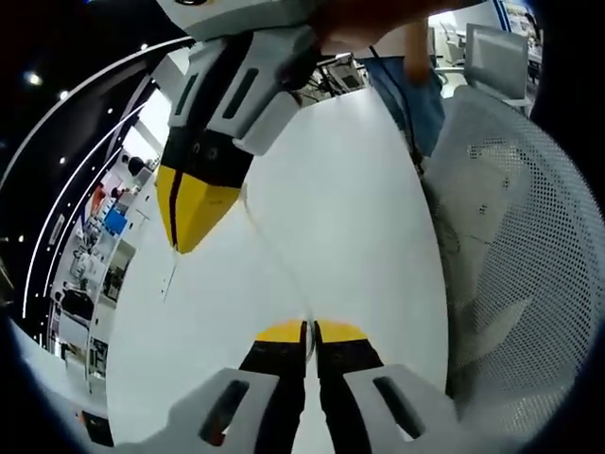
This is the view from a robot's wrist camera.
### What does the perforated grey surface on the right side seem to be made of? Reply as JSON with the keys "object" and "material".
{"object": "perforated grey surface", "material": "mesh, possibly metal or plastic"}

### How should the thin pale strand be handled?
Pinch it gently between the yellow tips and move slowly so it doesn't snag or get pulled too tight.

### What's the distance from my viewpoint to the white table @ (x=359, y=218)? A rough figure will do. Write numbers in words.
twenty-nine centimetres

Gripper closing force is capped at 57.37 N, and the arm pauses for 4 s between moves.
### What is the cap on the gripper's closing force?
57.37 N

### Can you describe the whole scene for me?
A wide fisheye view shows two grippers with yellow tips working above a white table, with a thin pale strand near them. A grey mesh surface is on the right, and a person in blue is partly visible near the far end of the table. Behind is a busy indoor workspace with a dark ceiling and bright lights.

